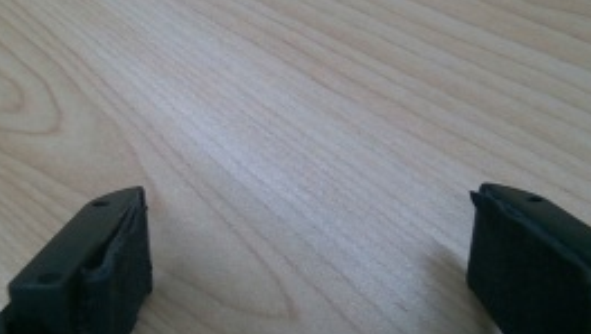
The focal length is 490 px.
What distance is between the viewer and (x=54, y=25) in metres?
0.142

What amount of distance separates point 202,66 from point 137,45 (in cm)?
2.1

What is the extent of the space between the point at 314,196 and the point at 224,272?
2.8cm

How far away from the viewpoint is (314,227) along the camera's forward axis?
11.1 centimetres

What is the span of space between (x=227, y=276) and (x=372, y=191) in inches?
1.56

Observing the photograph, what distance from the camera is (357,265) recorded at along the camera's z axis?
0.349ft

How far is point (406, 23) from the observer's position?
14.7 centimetres

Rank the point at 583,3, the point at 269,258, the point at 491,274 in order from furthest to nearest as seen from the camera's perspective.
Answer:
the point at 583,3 → the point at 269,258 → the point at 491,274

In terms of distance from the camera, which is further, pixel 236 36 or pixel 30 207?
pixel 236 36

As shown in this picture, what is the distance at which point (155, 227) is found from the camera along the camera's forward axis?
10.9 centimetres

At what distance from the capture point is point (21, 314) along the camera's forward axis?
0.192ft

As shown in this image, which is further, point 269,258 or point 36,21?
point 36,21

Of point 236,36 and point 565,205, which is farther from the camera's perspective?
point 236,36

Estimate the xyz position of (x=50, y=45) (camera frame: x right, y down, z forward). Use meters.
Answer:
(-0.071, -0.035, 0.137)

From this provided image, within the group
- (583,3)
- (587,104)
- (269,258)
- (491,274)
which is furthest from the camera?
(583,3)

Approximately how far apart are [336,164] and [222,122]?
3.1cm

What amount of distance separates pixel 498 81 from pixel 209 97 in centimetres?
7.9

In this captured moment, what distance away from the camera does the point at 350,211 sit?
0.372ft

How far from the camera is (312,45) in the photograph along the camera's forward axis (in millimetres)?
141

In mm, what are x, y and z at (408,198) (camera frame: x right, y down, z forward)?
(26, 7, 116)

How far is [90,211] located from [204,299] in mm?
34

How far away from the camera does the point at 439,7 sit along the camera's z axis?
151mm

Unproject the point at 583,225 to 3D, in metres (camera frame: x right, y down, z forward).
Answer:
(0.042, 0.009, 0.073)
